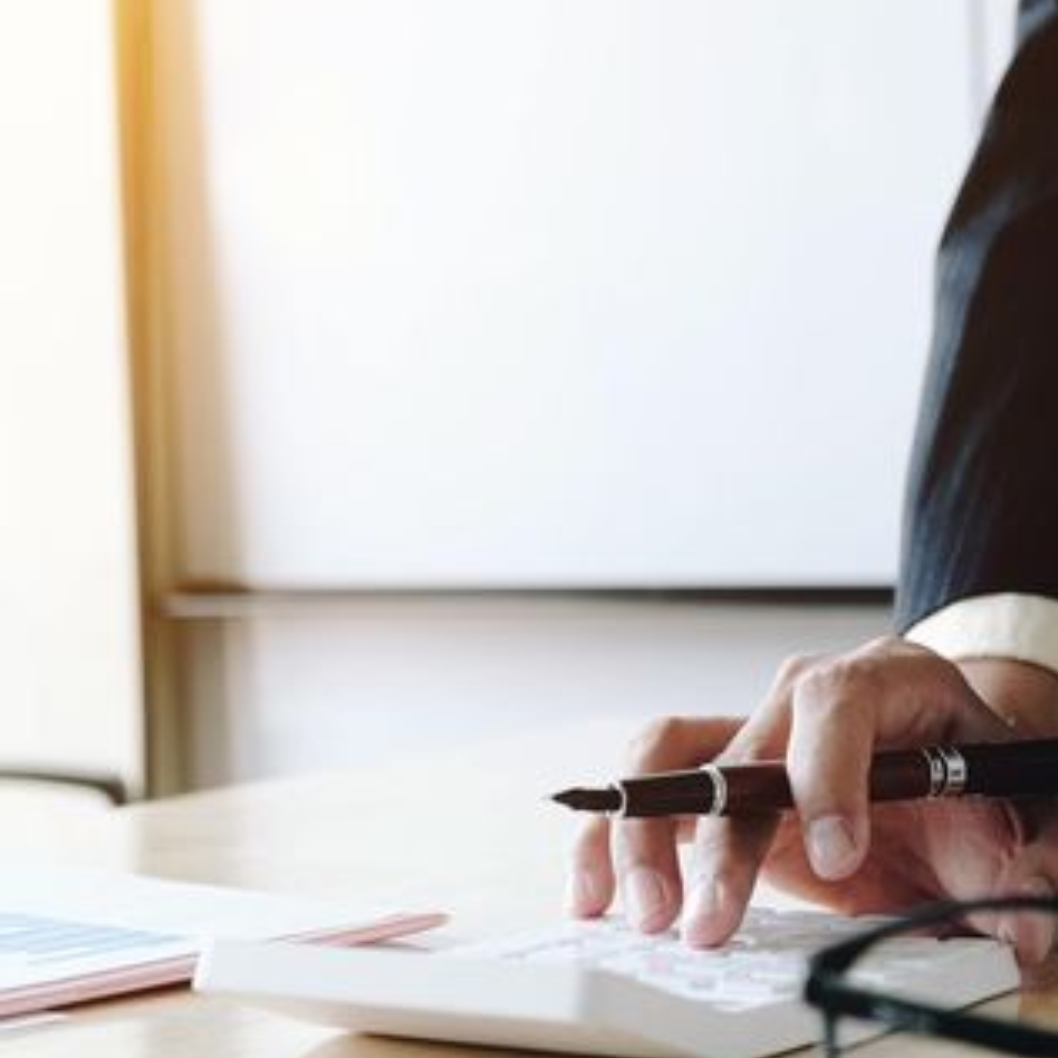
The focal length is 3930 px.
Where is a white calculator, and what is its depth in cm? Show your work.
Position in the image: (597, 989)
Endpoints: (202, 989), (1012, 982)
Size in the image = sqrt((1012 - 202)**2 + (989 - 982)**2) = 810 px
Actual size ~ 17.4 cm
Depth = focal length * actual size / size in the image = 3930 * 17.4 / 810 = 84.4 cm
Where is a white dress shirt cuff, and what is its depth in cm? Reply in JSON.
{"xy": [1039, 644], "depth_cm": 110.7}
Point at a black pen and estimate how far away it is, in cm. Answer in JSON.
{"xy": [885, 778], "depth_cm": 95.4}
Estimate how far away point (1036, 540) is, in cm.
113.1
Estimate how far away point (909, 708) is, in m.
0.994
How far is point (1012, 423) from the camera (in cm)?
115.6
